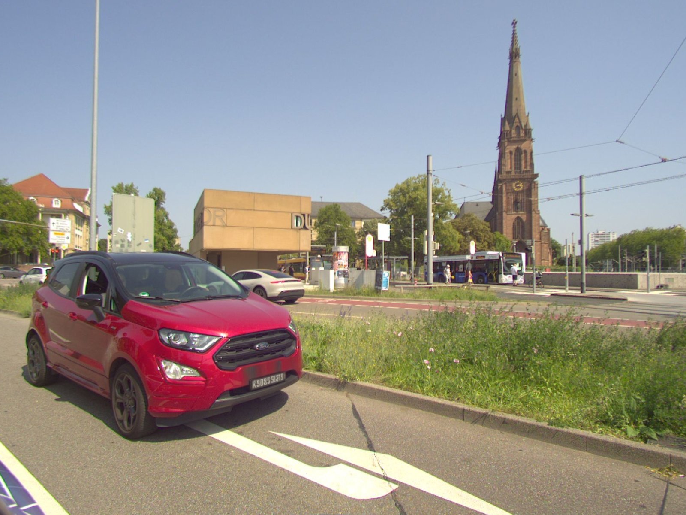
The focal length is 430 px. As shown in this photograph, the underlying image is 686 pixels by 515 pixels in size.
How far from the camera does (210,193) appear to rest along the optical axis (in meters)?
34.3

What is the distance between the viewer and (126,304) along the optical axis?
3.80m

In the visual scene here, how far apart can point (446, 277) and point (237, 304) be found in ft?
116

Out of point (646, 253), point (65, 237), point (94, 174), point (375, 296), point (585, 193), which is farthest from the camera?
point (65, 237)

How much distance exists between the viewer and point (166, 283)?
533 cm

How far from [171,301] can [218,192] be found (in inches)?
1259

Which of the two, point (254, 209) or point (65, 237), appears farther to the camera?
point (65, 237)

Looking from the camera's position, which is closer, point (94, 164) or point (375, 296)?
point (94, 164)

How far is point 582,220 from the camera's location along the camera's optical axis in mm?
26758

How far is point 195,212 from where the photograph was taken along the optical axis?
43.0 metres

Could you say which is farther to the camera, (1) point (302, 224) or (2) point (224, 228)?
(1) point (302, 224)

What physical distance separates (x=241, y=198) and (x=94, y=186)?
74.0 feet

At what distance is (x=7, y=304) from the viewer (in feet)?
43.5

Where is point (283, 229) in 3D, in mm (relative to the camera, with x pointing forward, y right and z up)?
(36573, -5127, 2324)

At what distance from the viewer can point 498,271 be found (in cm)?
3764

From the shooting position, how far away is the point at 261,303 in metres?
4.48

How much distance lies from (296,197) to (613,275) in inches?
1125

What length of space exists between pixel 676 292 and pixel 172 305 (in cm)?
3950

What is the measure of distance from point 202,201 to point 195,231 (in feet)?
27.2

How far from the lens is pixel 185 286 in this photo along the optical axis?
18.7 feet

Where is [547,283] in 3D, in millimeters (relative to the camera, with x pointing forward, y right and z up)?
(44569, 21029, -2602)

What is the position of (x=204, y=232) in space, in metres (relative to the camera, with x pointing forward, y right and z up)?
(34.02, -11.11, 1.92)

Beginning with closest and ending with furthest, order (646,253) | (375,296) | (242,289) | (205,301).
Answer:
(205,301)
(242,289)
(375,296)
(646,253)
